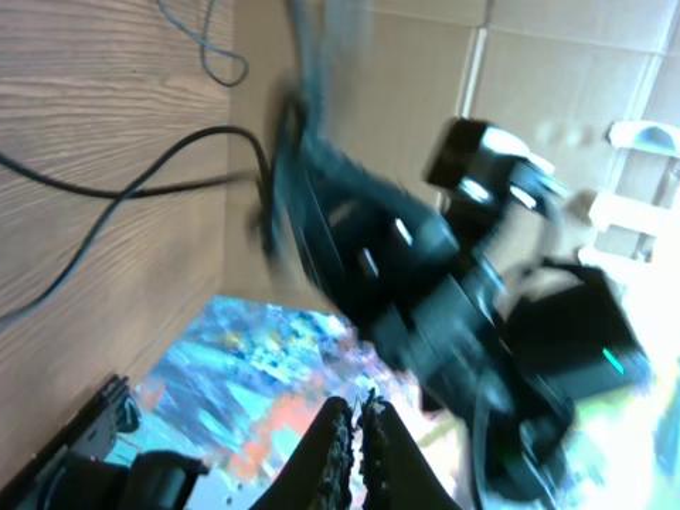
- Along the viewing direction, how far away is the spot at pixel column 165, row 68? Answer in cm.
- That's 61.4 centimeters.
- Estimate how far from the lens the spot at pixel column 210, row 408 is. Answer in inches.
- About 45.9 inches from the camera.
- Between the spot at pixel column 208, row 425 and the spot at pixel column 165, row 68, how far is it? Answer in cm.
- approx 89.5 centimeters
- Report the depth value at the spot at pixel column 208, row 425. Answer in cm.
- I'd estimate 118.7 centimeters.
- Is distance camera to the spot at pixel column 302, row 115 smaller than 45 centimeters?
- Yes.
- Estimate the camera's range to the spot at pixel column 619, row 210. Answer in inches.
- 33.2 inches or so.
